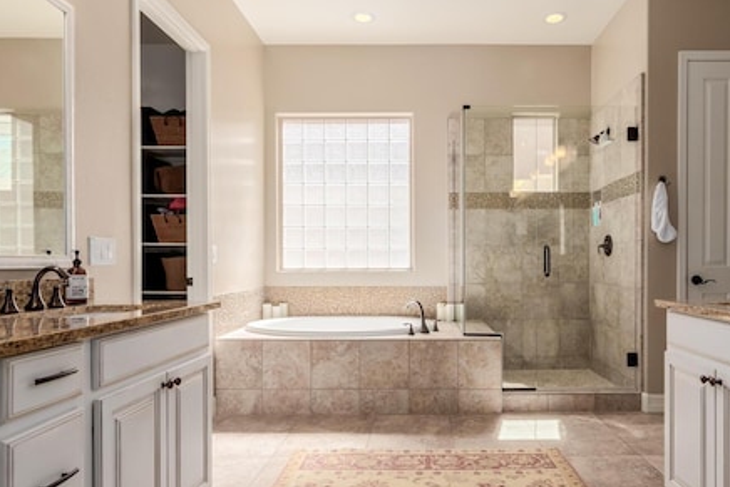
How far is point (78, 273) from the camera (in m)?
1.903
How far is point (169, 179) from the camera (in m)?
3.592
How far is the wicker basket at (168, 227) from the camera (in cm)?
352.3
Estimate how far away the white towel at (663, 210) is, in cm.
339.1
